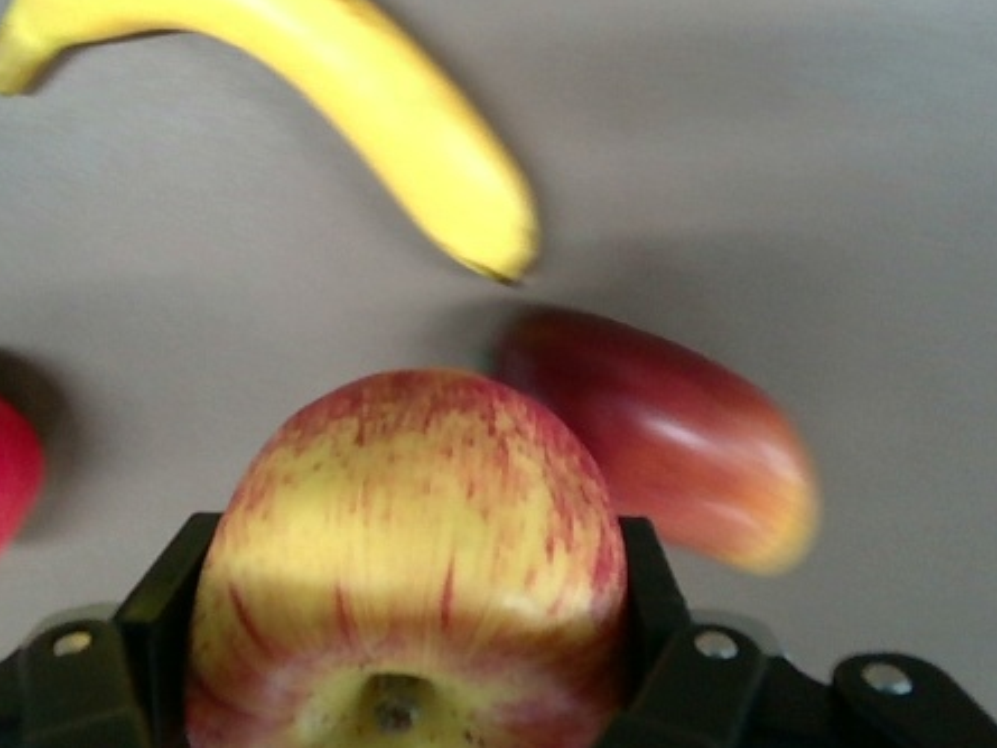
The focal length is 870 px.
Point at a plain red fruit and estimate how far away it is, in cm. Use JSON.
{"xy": [693, 444], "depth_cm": 26.3}
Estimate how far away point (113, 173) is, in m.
0.300
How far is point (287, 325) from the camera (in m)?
0.311
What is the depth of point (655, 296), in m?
0.309
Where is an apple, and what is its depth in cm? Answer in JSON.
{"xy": [408, 612], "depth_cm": 11.3}
